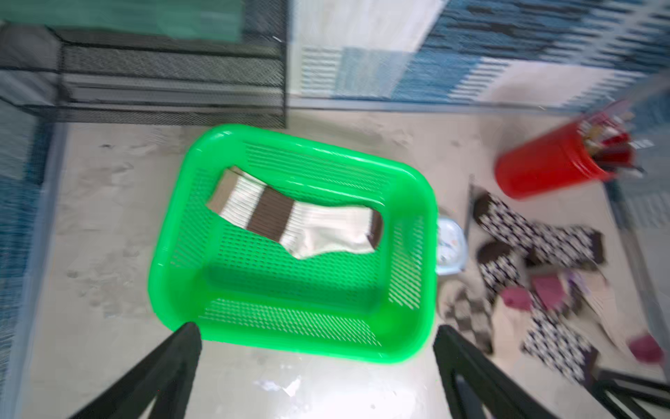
- How far off is the argyle sock at (312, 230) from the hand's fingertips?
- approx. 300 mm
